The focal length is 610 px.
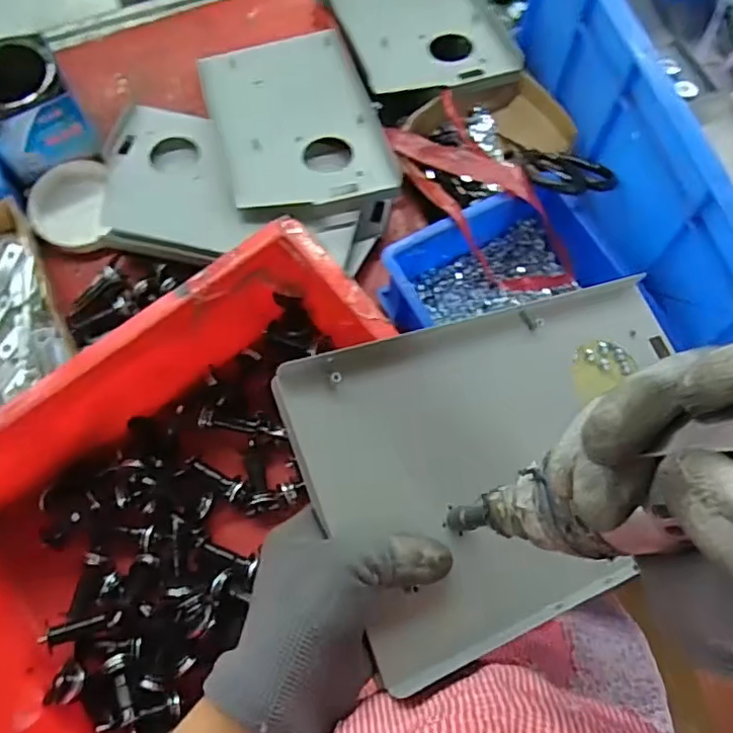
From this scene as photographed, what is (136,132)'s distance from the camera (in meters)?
0.670

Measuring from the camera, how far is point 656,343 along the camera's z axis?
1.403 ft

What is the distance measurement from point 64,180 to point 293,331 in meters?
0.306

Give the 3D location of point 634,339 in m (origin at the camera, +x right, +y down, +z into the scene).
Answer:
(0.182, -0.018, 0.417)

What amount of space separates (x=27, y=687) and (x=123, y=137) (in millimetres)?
533

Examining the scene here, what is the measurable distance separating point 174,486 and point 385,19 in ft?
1.940

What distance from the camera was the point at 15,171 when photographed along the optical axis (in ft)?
2.119

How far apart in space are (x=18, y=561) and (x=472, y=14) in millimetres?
758

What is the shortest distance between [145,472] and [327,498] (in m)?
0.304

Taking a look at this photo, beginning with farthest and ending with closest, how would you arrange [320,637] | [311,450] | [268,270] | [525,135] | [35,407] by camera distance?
1. [525,135]
2. [268,270]
3. [35,407]
4. [311,450]
5. [320,637]

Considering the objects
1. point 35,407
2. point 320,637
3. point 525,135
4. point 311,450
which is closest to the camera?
point 320,637

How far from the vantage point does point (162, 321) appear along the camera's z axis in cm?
49.5

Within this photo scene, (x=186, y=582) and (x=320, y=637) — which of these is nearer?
(x=320, y=637)

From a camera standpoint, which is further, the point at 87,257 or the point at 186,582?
the point at 87,257

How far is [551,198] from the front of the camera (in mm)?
594

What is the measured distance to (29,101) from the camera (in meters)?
0.613

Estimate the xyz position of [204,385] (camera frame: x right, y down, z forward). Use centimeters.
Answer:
(-15.6, 1.8, 58.8)

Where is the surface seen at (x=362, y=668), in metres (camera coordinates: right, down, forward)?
(-0.002, 0.141, 0.287)

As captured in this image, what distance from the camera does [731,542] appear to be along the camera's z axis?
0.149 meters

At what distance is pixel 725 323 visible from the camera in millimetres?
497

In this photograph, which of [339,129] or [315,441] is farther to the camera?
[339,129]

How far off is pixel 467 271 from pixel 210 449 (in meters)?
0.310

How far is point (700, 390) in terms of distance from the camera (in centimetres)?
16.6
